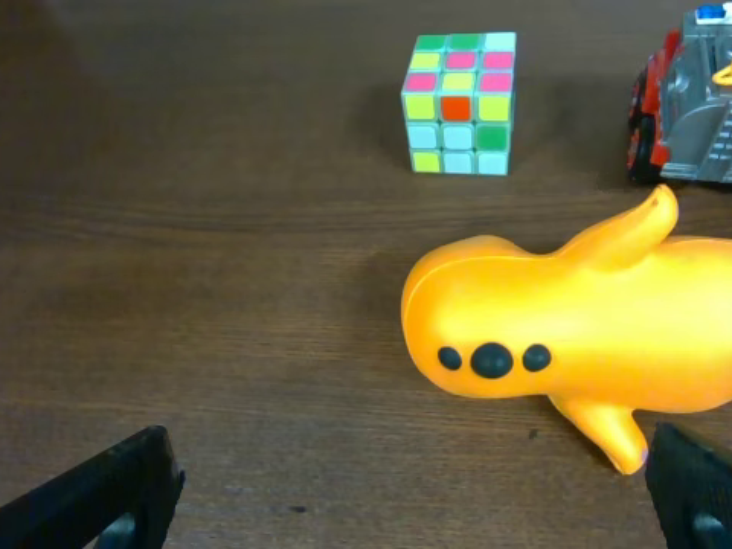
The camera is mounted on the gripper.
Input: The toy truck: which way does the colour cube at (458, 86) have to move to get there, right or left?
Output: Right
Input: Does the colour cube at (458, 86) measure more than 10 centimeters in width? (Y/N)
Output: N
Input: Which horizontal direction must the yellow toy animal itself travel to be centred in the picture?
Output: Left
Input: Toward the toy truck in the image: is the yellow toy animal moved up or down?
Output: Up
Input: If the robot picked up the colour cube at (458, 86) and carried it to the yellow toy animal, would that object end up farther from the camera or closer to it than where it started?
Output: Closer
